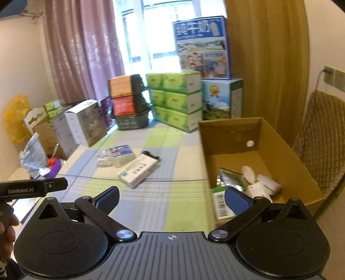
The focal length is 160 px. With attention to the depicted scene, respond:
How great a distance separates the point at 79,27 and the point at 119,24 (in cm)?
45.6

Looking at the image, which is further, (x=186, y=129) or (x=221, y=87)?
(x=186, y=129)

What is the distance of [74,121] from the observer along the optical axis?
62.9 cm

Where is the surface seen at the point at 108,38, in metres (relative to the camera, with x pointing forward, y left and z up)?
(1.245, 0.644, 1.108)

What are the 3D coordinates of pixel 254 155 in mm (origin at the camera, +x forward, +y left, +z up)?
(502, -280, -20)

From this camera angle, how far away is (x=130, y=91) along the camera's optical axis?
66.1 cm

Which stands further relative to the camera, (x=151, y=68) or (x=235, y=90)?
(x=151, y=68)

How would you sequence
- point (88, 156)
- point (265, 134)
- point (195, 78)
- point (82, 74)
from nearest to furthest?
point (265, 134), point (195, 78), point (88, 156), point (82, 74)

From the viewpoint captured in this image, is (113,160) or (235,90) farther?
(235,90)

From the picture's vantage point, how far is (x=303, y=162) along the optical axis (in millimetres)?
668

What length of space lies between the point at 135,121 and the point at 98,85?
1176mm

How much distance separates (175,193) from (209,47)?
1.842 feet

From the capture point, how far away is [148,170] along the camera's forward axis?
1.628 feet

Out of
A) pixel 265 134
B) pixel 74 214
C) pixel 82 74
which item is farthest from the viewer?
pixel 82 74

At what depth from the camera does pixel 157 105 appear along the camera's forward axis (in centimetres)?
76.2

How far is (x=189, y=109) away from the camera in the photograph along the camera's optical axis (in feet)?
2.039

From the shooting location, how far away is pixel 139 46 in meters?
1.497

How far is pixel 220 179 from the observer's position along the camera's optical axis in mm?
392

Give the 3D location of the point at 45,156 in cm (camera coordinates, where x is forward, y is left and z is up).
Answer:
(103.7, 104.9, -6.4)

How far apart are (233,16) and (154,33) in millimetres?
1284

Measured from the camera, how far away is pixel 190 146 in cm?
59.7

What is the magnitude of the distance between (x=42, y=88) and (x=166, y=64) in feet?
5.434

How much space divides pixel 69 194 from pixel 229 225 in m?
0.560
